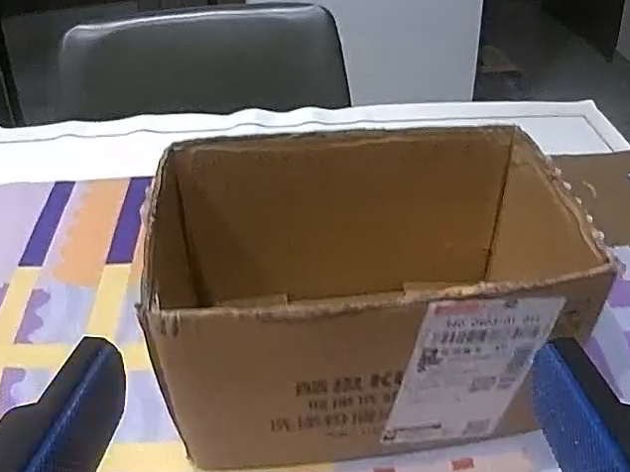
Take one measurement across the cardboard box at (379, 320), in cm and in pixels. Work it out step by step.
True span ≈ 20.3 cm
Opposite edges: (367, 131), (388, 453)
Apparent span = √((388 − 367)² + (453 − 131)²) = 323 px
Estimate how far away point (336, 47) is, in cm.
77.0
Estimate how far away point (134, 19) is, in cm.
74.2
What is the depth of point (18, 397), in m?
0.39
